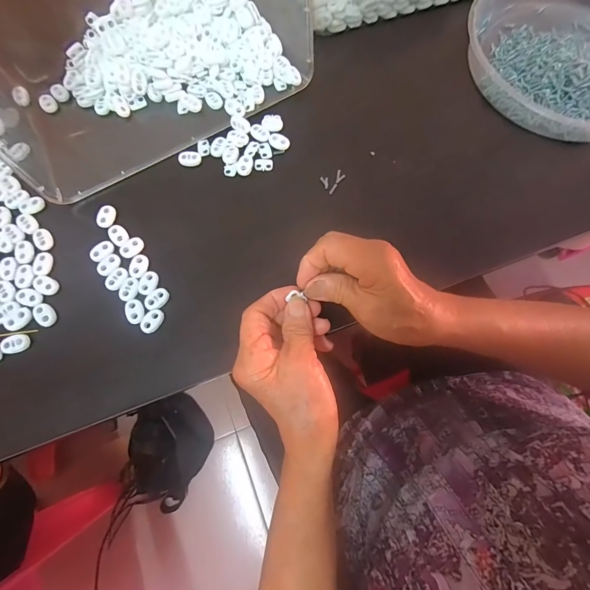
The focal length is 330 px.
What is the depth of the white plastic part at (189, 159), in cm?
34.0
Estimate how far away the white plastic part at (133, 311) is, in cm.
29.4
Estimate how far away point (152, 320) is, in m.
0.292
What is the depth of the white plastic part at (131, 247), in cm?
31.0
